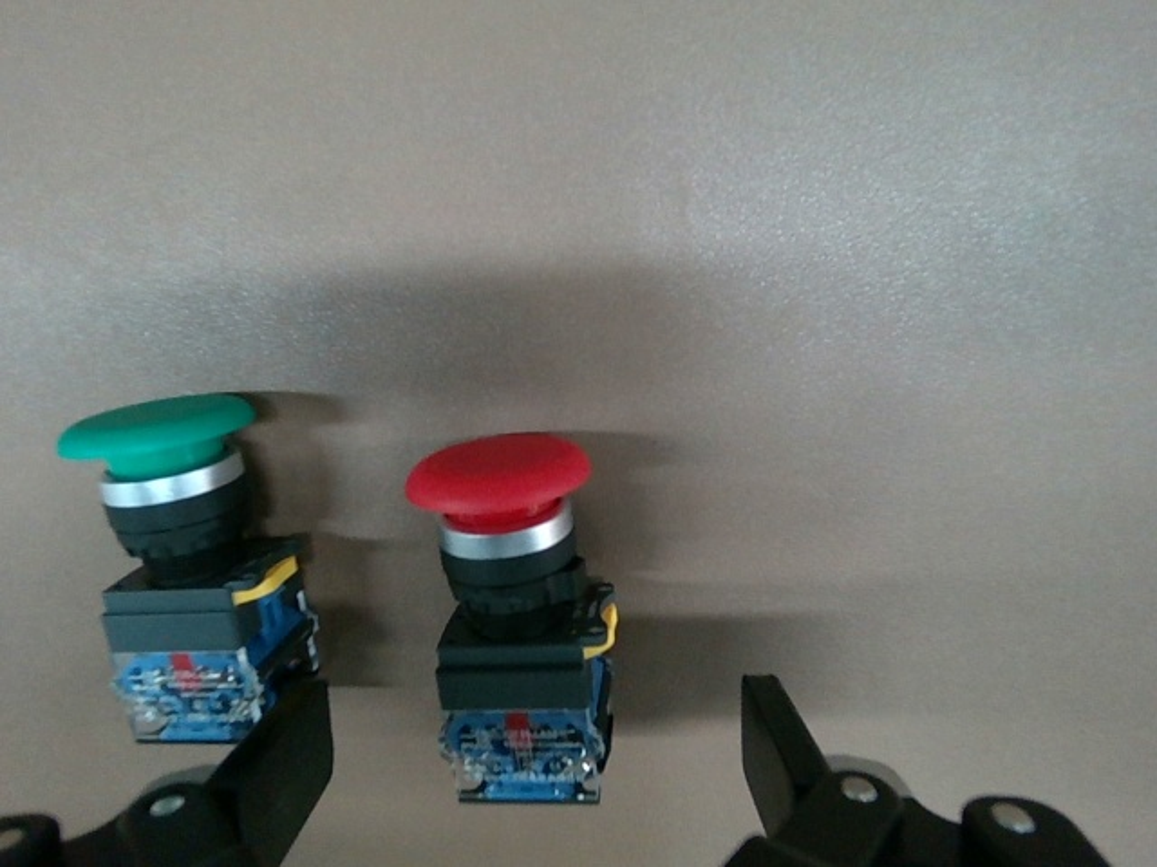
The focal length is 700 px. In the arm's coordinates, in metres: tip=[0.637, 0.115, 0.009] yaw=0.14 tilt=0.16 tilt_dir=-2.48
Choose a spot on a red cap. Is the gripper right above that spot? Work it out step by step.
Red cap: at (503, 483)
Spot straight below the gripper: (536, 690)
Gap right in the image ≈ -0.003 m
Gap up in the image ≈ 0.054 m
Image right, in the arm's axes = (cos(yaw), sin(yaw)) = (cos(0.14), sin(0.14)) = (0.990, 0.140)
Image up, in the arm's axes = (-sin(yaw), cos(yaw)) = (-0.140, 0.990)
Move = gap right · image right + gap up · image up = -0.003 · (0.990, 0.140) + 0.054 · (-0.140, 0.990) = (-0.011, 0.053) m
Goal = tip + move = (0.637, 0.115) + (-0.011, 0.053) = (0.626, 0.168) m
Distance to move = √((-0.011)² + 0.053²) = 0.054 m
Lined up (within 0.02 m)? 0.054 ≥ 0.02, so no
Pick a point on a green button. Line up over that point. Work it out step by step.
Green button: at (174, 434)
Spot straight below the gripper: (536, 690)
Gap right in the image ≈ -0.075 m
Gap up in the image ≈ 0.063 m
Image right, in the arm's axes = (cos(yaw), sin(yaw)) = (cos(0.14), sin(0.14)) = (0.990, 0.140)
Image up, in the arm's axes = (-sin(yaw), cos(yaw)) = (-0.140, 0.990)
Move = gap right · image right + gap up · image up = -0.075 · (0.990, 0.140) + 0.063 · (-0.140, 0.990) = (-0.083, 0.052) m
Goal = tip + move = (0.637, 0.115) + (-0.083, 0.052) = (0.554, 0.167) m
Distance to move = √((-0.083)² + 0.052²) = 0.098 m
Lined up before moving (within 0.02 m)? 0.098 ≥ 0.02, so no
